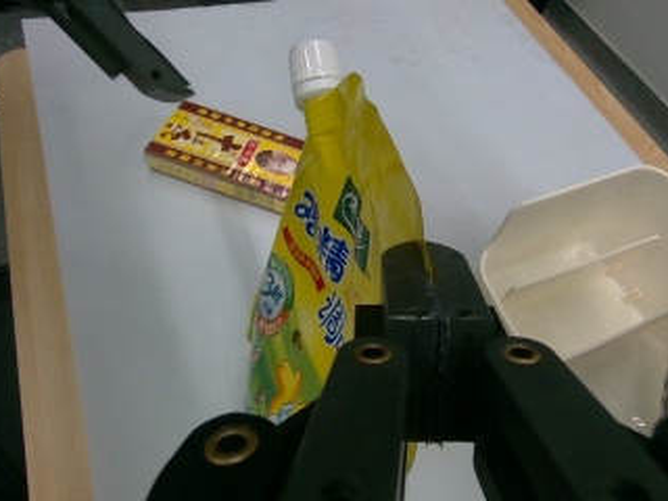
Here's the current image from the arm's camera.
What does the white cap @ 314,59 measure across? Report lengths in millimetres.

approx. 19 millimetres

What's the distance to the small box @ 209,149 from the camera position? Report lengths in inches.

approx. 13.3 inches

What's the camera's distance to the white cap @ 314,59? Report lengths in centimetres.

approx. 16.8 centimetres

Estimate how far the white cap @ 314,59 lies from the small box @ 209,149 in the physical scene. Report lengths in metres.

approx. 0.200 metres

